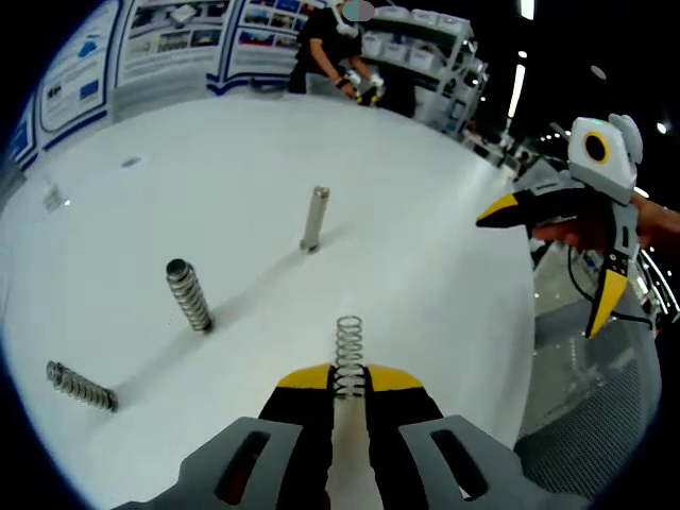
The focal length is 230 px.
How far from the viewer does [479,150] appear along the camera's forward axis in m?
4.076

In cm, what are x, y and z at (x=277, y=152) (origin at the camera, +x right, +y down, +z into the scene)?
(-10.6, -17.4, 32.4)

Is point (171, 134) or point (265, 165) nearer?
point (265, 165)

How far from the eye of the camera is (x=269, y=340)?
0.431 ft

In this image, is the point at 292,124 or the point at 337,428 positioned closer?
the point at 337,428

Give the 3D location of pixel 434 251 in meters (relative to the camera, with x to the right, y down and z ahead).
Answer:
(0.104, -0.010, 0.245)

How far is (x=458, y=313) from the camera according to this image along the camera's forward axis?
0.618 feet

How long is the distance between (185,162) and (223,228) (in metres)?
0.180

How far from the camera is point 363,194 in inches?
11.38

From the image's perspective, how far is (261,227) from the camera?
0.197 m

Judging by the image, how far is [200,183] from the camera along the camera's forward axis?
22.1 centimetres

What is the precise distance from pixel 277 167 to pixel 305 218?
4.72 inches

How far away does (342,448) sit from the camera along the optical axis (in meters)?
0.095

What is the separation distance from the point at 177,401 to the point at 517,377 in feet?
0.906

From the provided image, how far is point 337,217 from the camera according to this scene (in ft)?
0.781

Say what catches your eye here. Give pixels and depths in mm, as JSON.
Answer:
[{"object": "bare pin", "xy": [313, 219], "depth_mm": 169}, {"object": "spring", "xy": [347, 345], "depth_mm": 137}, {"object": "white table", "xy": [425, 266], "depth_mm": 222}]

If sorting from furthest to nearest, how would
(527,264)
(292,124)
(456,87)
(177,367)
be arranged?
(456,87) > (292,124) > (527,264) > (177,367)

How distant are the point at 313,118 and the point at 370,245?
0.524 m
